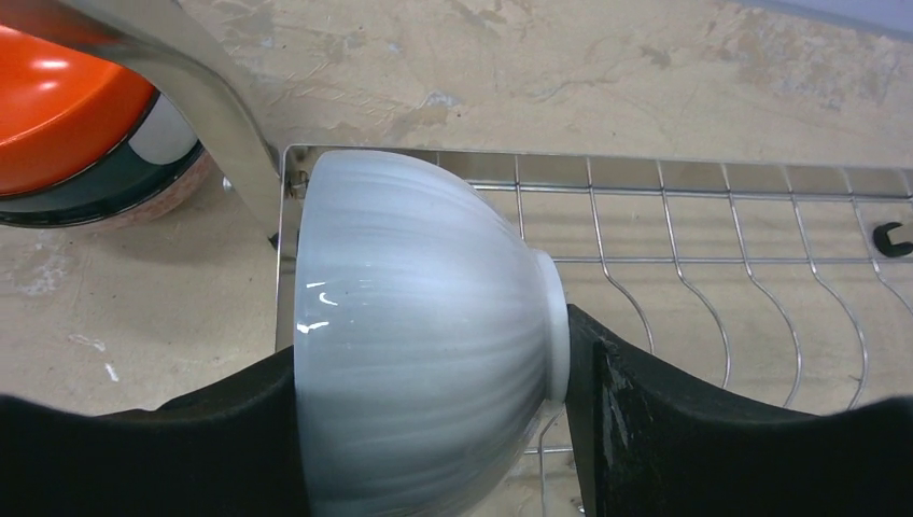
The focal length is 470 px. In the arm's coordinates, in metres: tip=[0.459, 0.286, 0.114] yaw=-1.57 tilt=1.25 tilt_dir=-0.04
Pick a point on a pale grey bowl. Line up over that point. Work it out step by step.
Pale grey bowl: at (409, 281)
Where the gripper would land: (460, 314)
Error right in the picture ≈ -0.016 m
Error up in the picture ≈ -0.005 m, ignoring height (the point only appears above the landing spot because of the viewpoint)
Picture right, in the arm's axes = (cos(yaw), sin(yaw)) = (cos(-1.57), sin(-1.57)) = (0.001, -1.000)
Picture up, in the arm's axes = (-sin(yaw), cos(yaw)) = (1.000, 0.001)
Move = error right × picture right + error up × picture up = -0.016 × (0.001, -1.000) + (-0.005) × (1.000, 0.001) = (-0.005, 0.016) m
Target = tip + move = (0.459, 0.286) + (-0.005, 0.016) = (0.454, 0.302) m
Distance to move = √((-0.005)² + 0.016²) = 0.017 m
Lined up before moving (within 0.02 m)? 0.017 < 0.02, so yes
